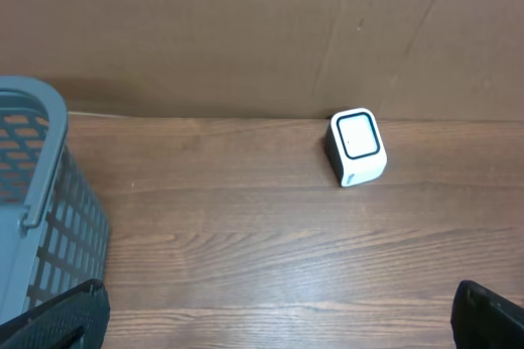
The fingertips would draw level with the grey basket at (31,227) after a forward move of 17.6 cm.
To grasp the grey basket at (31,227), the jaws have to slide left.
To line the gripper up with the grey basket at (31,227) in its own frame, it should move 22.5 cm left and 9.5 cm down.
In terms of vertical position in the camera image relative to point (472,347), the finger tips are further up.
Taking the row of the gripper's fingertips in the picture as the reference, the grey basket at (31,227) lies above it.
